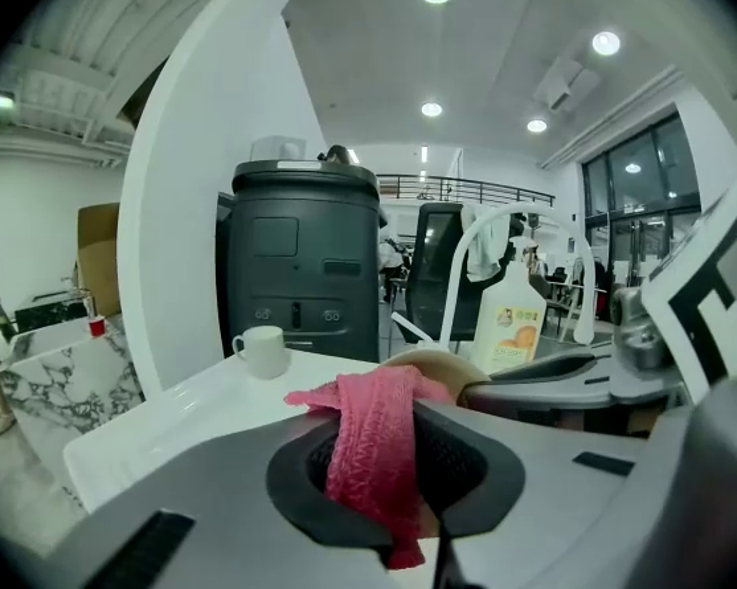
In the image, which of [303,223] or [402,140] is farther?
[402,140]

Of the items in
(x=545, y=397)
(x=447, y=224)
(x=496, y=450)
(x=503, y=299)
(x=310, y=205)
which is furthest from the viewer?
(x=447, y=224)

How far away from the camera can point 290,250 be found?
627mm

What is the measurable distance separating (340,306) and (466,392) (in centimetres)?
57.6

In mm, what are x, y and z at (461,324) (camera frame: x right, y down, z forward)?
(447, 147, 896)

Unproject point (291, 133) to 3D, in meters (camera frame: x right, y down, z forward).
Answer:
(-0.952, -1.923, 1.987)

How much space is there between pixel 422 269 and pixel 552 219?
0.664 metres

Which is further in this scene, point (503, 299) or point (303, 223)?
point (303, 223)

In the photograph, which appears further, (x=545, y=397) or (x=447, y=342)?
(x=447, y=342)

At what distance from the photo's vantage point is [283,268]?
0.633 meters

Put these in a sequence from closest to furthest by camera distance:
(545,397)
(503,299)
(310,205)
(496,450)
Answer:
(496,450) → (545,397) → (503,299) → (310,205)

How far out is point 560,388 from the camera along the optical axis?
71 millimetres

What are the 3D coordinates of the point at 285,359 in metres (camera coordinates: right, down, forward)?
(-0.192, 0.146, 0.433)

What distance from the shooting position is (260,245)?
61.8 centimetres

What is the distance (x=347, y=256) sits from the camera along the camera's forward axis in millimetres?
661

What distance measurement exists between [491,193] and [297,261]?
5.717 meters

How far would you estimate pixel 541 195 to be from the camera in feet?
13.730

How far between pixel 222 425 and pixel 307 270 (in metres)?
0.479

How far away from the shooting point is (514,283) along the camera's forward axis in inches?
10.86

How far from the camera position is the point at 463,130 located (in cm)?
390.0

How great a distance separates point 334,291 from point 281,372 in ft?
1.048

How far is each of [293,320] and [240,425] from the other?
1.288 feet

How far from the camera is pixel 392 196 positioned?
5.305m
